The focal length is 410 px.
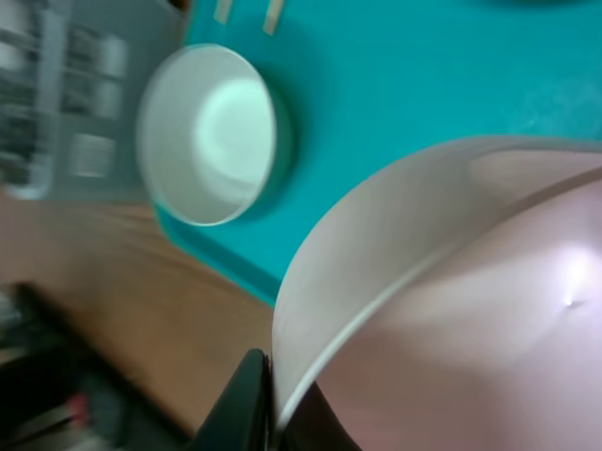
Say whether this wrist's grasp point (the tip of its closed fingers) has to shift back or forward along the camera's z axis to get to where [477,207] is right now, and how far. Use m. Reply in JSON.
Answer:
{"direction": "back", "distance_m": 0.030}

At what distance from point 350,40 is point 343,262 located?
225 millimetres

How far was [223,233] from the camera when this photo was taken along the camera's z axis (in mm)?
331

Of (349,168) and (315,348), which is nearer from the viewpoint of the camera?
(315,348)

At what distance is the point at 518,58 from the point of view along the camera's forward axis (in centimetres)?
22.2

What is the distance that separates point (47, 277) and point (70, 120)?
0.911ft

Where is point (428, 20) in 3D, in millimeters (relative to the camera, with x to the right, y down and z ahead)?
(74, -120, 241)

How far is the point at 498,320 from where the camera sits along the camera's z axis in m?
0.139

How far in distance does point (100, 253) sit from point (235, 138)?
21.4cm

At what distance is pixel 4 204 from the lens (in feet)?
1.671

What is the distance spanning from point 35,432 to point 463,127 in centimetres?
47.3

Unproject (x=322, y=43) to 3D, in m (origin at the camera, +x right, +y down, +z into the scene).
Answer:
(0.014, -0.122, 0.273)

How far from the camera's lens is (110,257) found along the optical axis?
1.336 ft

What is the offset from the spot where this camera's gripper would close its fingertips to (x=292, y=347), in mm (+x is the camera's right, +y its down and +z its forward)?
(6, -12, -19)

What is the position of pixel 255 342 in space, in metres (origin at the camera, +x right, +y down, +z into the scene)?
(-0.037, 0.094, 0.325)

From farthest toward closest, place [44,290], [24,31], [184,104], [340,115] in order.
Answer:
[44,290]
[24,31]
[184,104]
[340,115]

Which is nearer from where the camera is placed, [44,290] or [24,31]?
[24,31]

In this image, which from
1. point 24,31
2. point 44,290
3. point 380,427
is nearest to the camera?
point 380,427

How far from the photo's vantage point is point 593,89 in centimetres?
20.8

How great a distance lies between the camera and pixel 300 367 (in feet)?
0.227

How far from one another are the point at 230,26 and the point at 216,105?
0.200 ft

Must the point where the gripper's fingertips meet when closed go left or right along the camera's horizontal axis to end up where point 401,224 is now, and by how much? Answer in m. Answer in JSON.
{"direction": "right", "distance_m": 0.025}

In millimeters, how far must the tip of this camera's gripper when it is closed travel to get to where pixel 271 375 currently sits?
13

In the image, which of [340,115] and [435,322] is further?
[340,115]

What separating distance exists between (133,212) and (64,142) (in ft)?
0.369

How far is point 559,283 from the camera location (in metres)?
0.129

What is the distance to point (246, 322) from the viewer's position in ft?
1.077
